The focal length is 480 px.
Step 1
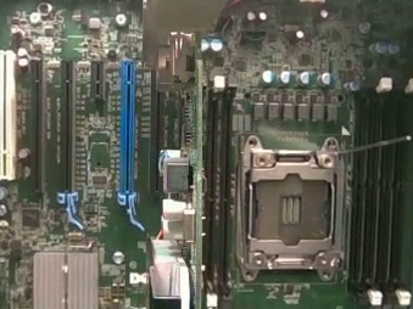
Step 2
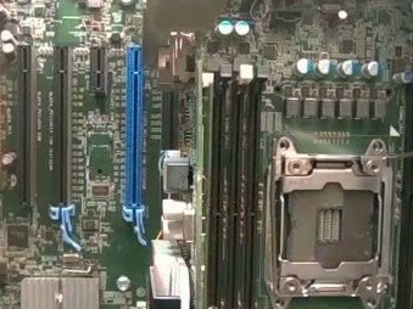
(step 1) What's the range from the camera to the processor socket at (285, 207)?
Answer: 0.345 m
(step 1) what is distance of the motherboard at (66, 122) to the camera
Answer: 0.322 m
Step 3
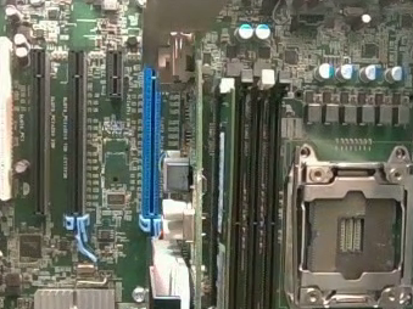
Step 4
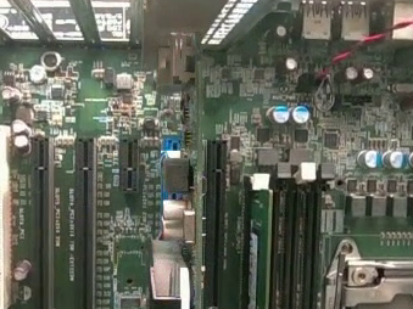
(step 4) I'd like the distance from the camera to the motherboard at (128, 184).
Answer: 0.219 m
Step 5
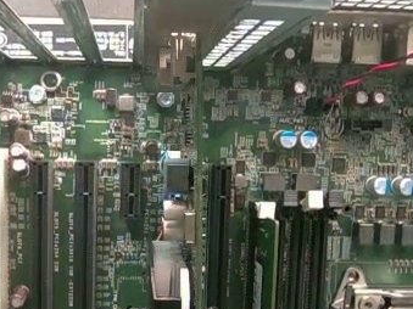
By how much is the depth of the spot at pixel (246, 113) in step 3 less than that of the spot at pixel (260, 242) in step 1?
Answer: 0.071 m
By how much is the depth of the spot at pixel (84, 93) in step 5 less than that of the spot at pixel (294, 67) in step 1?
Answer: 0.130 m
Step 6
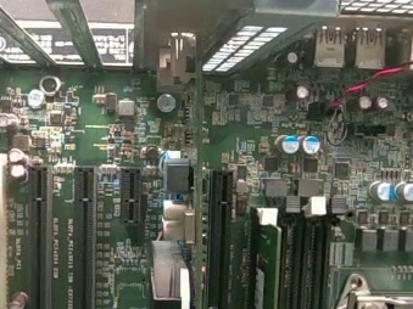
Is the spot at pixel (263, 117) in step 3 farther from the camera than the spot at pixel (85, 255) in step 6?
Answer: Yes
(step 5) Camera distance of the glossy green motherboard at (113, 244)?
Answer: 0.220 m
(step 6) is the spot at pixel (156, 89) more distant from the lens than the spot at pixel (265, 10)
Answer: Yes
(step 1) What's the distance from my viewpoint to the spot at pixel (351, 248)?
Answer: 0.352 m
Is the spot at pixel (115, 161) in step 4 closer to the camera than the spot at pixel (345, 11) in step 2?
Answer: Yes
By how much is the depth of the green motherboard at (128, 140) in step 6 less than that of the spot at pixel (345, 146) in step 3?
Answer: 0.066 m
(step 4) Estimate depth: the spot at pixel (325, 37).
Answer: 0.226 m
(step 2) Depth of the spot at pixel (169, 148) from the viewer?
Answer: 0.275 m
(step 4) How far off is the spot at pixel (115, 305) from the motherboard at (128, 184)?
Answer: 0.061 m
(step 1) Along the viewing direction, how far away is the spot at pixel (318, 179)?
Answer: 0.346 m
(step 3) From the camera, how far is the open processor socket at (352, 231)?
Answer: 0.284 m
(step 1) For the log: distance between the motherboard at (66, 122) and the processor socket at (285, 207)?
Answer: 0.164 m
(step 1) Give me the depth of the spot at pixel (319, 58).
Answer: 0.349 m
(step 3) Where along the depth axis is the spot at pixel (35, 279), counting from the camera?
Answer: 0.257 m
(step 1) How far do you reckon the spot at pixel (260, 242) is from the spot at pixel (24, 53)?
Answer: 0.207 m
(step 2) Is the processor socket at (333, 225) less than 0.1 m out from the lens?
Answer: No
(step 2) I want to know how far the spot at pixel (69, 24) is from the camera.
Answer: 0.268 m
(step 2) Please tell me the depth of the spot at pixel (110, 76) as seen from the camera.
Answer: 0.271 m
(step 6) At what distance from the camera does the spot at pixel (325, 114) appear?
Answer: 0.229 m
